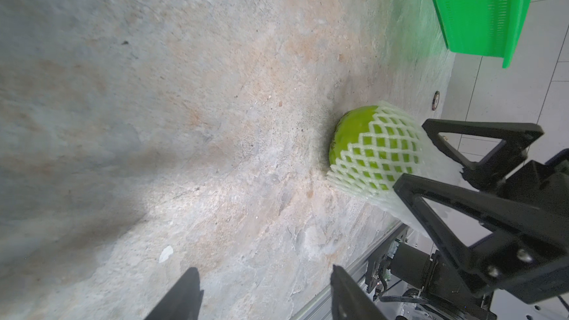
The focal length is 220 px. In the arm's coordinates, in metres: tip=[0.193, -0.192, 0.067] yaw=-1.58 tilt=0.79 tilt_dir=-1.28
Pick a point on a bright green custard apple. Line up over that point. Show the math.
Bright green custard apple: pixel (354, 136)
Where the gripper would land: (204, 219)
Error right in the picture ≈ 0.129 m
Error up in the picture ≈ 0.033 m
Picture right, in the arm's axes = (cos(yaw), sin(yaw)) = (cos(-1.58), sin(-1.58)) = (-0.009, -1.000)
Picture up, in the arm's axes = (-sin(yaw), cos(yaw)) = (1.000, -0.009)
Move = error right * picture right + error up * picture up = 0.129 * (-0.009, -1.000) + 0.033 * (1.000, -0.009) = (0.032, -0.129) m
Goal = tip + move = (0.193, -0.192) + (0.032, -0.129) = (0.225, -0.321) m
Length of the move = sqrt(0.032^2 + (-0.129)^2) = 0.133 m
Lined up before the move (within 0.02 m)? 0.133 >= 0.02, so no
